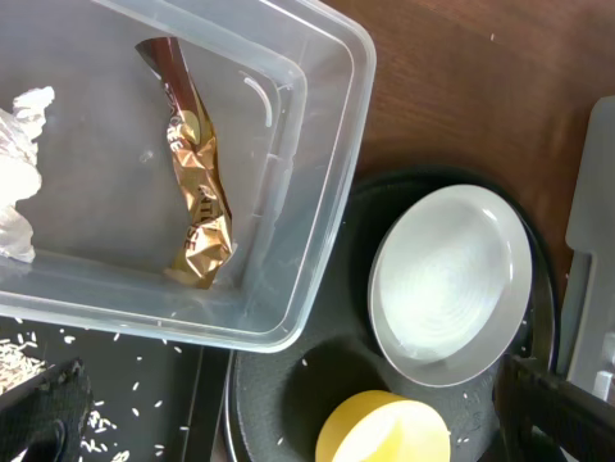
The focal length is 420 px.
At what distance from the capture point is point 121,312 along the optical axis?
19.7cm

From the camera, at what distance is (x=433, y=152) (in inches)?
15.21

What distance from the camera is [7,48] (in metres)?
0.24

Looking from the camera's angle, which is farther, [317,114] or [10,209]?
[317,114]

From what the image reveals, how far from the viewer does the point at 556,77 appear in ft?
1.46

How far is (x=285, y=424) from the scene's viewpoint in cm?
34.7

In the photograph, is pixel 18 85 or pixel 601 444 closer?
pixel 601 444

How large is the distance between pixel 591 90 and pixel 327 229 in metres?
0.42

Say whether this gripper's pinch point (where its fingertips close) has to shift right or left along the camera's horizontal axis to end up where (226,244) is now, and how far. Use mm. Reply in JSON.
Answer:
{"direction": "left", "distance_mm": 51}

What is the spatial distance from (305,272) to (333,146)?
73 millimetres

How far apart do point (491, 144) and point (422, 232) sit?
122mm

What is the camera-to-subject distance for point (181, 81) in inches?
9.85

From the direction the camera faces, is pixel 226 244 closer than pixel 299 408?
Yes

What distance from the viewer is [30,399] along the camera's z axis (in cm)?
7.3

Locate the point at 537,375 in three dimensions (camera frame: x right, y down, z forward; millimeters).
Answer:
(45, 28, 82)

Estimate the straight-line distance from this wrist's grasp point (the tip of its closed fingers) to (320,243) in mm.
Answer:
139

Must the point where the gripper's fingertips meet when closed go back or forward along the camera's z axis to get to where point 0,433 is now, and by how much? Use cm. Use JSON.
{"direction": "back", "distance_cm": 2.9}

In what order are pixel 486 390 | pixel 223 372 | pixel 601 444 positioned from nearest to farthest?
pixel 601 444 → pixel 223 372 → pixel 486 390

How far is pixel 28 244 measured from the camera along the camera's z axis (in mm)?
238

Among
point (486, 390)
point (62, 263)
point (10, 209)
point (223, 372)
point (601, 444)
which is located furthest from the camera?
point (486, 390)

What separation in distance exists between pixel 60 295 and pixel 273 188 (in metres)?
0.17

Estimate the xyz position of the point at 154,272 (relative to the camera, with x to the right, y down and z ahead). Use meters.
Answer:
(-0.109, 0.030, 0.291)

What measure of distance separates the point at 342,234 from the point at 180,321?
0.18m

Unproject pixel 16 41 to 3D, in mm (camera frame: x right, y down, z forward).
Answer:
(-178, -116, 246)

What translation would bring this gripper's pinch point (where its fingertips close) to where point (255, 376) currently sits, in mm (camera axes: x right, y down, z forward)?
(-38, 83, 236)

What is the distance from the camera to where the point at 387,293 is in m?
0.37

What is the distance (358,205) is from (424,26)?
17.3 centimetres
